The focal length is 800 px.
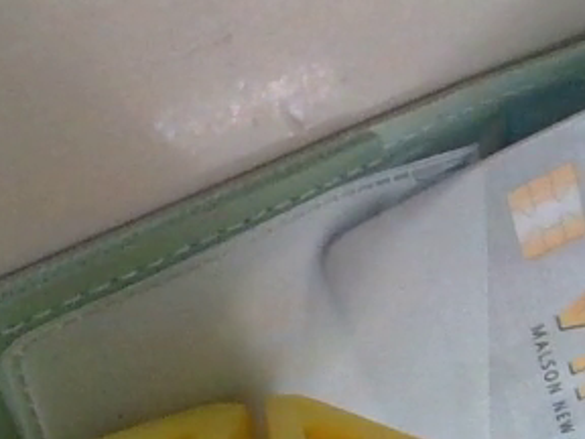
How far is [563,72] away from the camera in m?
0.10

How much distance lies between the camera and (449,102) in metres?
0.10

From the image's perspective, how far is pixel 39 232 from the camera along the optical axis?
0.247 feet

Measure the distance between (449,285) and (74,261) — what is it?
0.153ft

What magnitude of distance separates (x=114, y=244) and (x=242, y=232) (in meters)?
0.01

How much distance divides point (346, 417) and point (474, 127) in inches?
1.50

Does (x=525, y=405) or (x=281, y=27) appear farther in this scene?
(x=525, y=405)

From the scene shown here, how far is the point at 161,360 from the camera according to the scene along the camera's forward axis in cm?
8.9

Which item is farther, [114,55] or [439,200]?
[439,200]

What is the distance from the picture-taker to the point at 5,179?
0.232 ft

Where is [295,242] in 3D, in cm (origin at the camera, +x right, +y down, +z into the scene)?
(0.0, 0.3, 9.2)

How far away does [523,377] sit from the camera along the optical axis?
0.11 meters

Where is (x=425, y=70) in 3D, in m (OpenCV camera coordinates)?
(0.015, -0.017, 0.092)

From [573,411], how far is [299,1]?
0.234ft

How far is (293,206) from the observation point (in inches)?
3.53

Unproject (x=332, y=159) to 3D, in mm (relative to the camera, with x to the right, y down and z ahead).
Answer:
(4, -7, 90)

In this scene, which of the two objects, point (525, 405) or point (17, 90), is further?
point (525, 405)

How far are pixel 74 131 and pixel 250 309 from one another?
0.03 metres

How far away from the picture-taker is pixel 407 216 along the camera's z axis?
9.5 cm

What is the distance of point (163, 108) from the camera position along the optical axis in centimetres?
7.6
